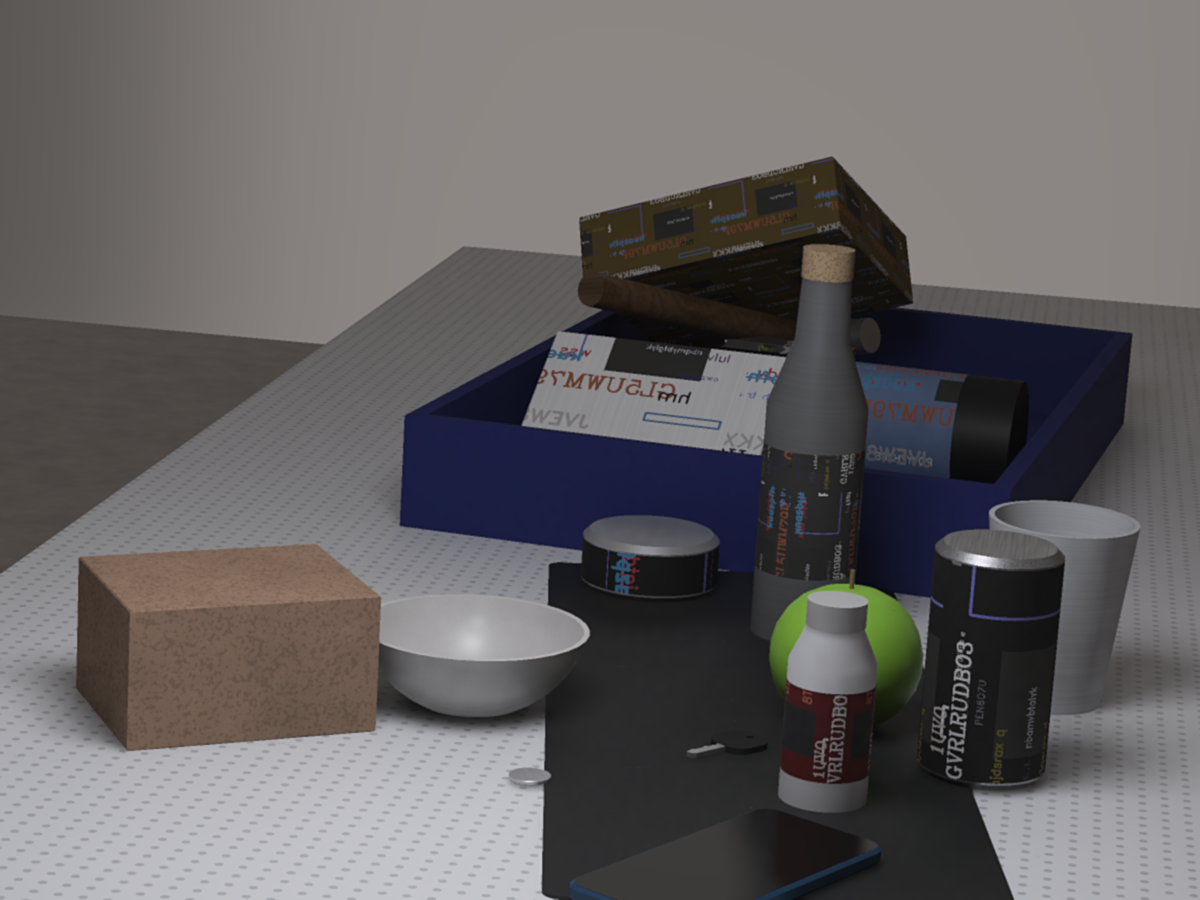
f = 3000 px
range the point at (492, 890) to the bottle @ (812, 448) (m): 0.46
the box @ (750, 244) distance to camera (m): 2.18
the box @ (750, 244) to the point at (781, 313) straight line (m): 0.13
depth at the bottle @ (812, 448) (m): 1.73
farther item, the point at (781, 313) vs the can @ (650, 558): point at (781, 313)
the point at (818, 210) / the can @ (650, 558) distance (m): 0.44
